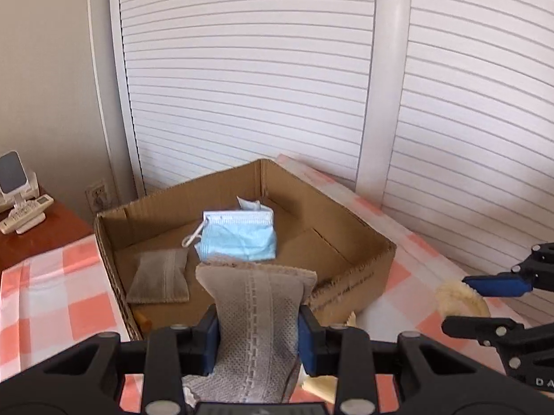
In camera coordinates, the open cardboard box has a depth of 11.2in.
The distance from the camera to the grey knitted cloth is 5.3in.
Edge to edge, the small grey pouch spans 2.2in.
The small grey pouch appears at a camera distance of 13.4in.
